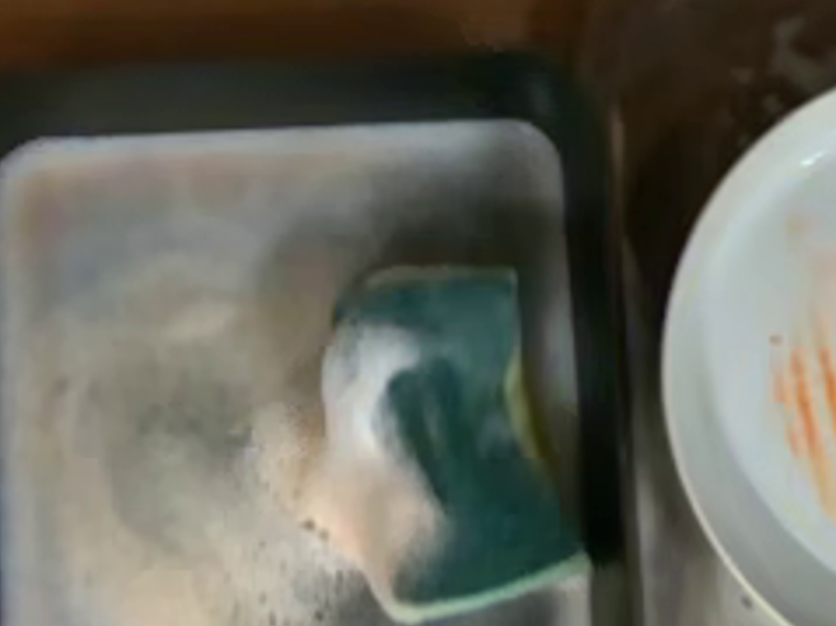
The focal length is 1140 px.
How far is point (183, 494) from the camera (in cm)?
33.2
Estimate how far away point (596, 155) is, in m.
0.336
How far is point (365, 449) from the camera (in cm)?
30.9
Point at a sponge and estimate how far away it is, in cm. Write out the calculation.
Location: (445, 519)
Endpoints: (387, 270), (472, 606)
Size in pixels = √((472 − 387)² + (606 − 270)²) = 347 px
Physical size ≈ 9.5 cm
Distance = focal length × physical size ÷ size in pixels = 1140 × 9.5 ÷ 347 = 31.2 cm
